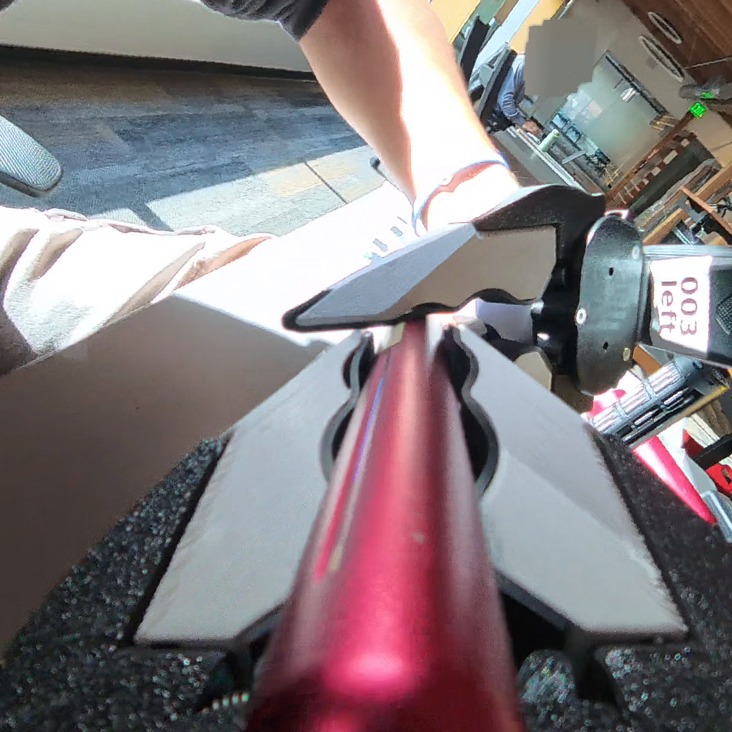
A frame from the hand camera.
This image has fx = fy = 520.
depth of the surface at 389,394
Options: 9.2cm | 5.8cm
9.2cm
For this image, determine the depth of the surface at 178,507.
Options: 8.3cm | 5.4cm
8.3cm
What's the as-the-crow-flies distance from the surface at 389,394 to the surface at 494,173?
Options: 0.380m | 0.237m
0.237m
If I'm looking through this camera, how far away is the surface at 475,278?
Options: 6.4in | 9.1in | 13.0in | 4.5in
6.4in
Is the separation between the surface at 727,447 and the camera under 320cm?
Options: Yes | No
Yes
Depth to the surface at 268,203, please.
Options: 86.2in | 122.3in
86.2in
